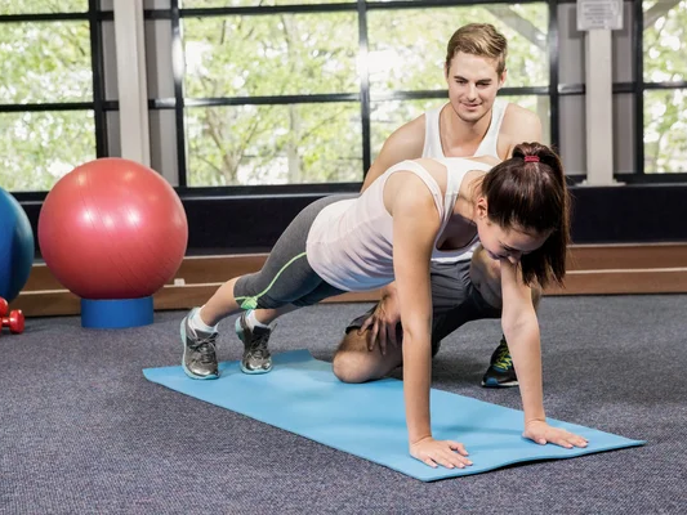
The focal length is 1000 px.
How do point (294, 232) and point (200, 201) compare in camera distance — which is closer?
point (294, 232)

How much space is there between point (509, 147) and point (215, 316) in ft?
3.41

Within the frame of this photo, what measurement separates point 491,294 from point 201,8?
4981 millimetres

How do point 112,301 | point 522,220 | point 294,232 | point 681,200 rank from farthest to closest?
point 681,200, point 112,301, point 294,232, point 522,220

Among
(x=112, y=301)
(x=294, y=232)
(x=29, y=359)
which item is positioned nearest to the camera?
(x=294, y=232)

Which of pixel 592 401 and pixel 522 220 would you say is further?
pixel 592 401

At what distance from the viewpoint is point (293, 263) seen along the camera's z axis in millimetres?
2754

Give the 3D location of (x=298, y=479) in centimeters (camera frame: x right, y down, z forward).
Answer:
(-10, 47, 212)

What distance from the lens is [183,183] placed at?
7.36 metres

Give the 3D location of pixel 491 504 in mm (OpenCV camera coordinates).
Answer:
(284, 473, 1917)

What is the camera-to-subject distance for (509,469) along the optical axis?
2143 millimetres

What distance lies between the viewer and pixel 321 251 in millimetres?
2628

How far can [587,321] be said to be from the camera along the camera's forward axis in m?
4.32

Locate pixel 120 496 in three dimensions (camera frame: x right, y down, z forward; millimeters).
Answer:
(-453, 486, 2040)

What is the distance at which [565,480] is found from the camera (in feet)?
6.71

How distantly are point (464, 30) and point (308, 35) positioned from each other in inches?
180

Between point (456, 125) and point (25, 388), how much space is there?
1594 millimetres

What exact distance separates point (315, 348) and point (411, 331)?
1.73m

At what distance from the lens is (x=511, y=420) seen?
2533 mm

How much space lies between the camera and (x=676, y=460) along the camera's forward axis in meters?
2.18

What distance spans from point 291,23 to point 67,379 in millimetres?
4504

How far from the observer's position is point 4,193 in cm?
455

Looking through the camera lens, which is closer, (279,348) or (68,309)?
(279,348)
